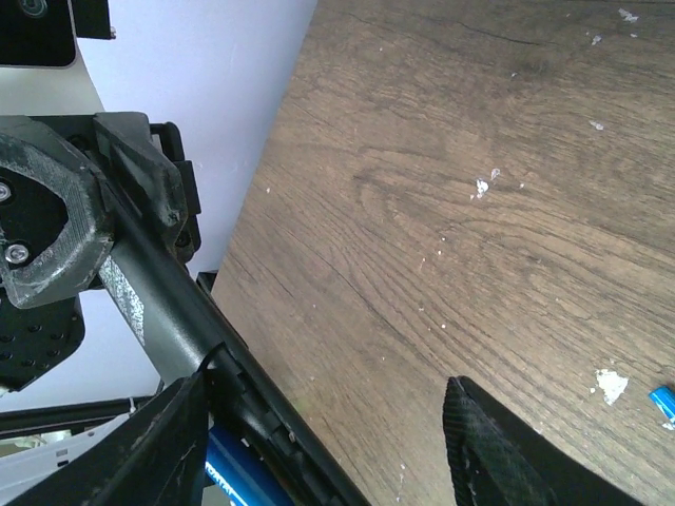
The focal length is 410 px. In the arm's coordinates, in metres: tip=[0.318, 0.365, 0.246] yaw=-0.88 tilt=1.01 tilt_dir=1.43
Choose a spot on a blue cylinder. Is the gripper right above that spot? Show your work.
Blue cylinder: at (238, 477)
Going straight down, the gripper lands at: (619, 370)
Offset right in the image ≈ -0.021 m
Offset up in the image ≈ -0.018 m
Image right, in the arm's axes = (cos(yaw), sin(yaw)) = (cos(-0.88), sin(-0.88)) = (0.637, -0.771)
Image up, in the arm's axes = (-sin(yaw), cos(yaw)) = (0.771, 0.637)
Move = offset right × image right + offset up × image up = -0.021 × (0.637, -0.771) + (-0.018) × (0.771, 0.637) = (-0.027, 0.005) m
Goal = tip + move = (0.318, 0.365) + (-0.027, 0.005) = (0.291, 0.370) m
Distance to move = √((-0.027)² + 0.005²) = 0.027 m
Lined up (within 0.02 m)? 0.027 ≥ 0.02, so no
